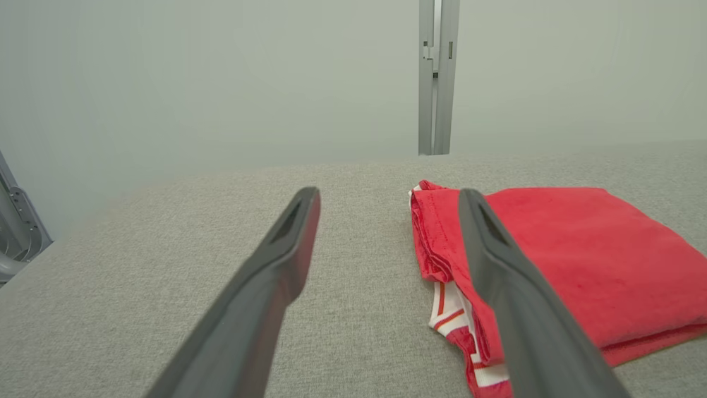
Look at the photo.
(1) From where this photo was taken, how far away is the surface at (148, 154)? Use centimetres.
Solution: Estimated at 83.1 cm.
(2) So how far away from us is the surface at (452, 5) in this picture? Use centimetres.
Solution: Looks like 66.7 cm.
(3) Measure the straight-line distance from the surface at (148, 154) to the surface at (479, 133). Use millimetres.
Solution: It's about 788 mm.
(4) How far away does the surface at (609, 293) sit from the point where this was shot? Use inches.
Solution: That's 8.5 in.
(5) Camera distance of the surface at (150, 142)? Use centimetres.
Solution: 81.5 cm.
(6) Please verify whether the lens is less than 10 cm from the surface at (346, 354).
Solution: no
